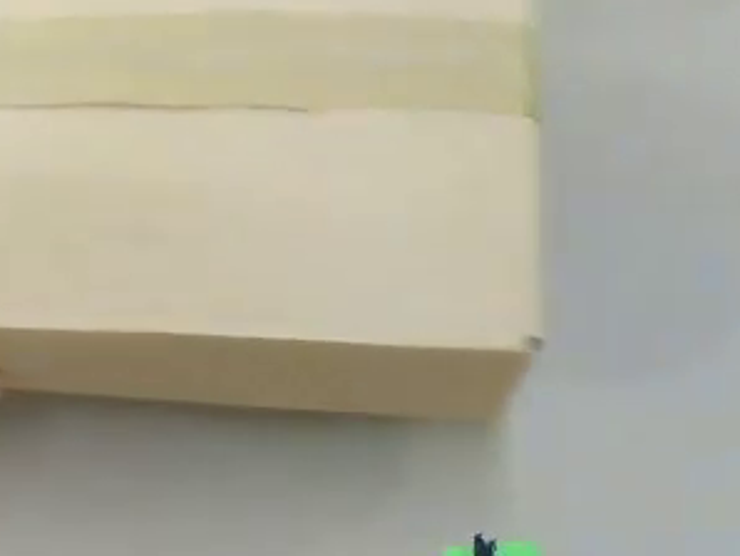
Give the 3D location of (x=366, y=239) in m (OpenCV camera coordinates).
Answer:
(-0.002, -0.015, 0.342)

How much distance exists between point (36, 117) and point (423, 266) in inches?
7.01

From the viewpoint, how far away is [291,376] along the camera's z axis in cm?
36.6

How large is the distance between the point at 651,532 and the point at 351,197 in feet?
0.80

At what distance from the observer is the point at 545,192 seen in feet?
1.69

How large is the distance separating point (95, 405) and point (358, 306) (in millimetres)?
215

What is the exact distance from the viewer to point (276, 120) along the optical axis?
362mm

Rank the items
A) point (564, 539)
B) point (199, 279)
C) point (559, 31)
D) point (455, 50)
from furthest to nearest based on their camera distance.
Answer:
point (559, 31)
point (564, 539)
point (455, 50)
point (199, 279)

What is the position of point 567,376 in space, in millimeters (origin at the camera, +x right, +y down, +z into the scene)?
(106, 52, 475)

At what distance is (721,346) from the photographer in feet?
1.56

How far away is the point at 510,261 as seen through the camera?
0.34m

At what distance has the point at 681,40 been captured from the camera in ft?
1.81

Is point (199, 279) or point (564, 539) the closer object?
point (199, 279)

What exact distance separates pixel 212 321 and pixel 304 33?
13.5 cm

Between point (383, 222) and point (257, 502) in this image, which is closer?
point (383, 222)

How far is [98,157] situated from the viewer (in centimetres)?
35.7

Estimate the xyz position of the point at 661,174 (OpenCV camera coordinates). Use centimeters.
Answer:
(17.4, -6.3, 51.6)

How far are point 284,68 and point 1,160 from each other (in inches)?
4.96

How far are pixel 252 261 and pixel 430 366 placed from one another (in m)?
0.08

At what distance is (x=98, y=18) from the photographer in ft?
1.26

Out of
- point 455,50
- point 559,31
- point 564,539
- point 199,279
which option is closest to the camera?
point 199,279

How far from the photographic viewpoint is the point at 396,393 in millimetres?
382

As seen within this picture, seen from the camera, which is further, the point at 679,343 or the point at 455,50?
the point at 679,343
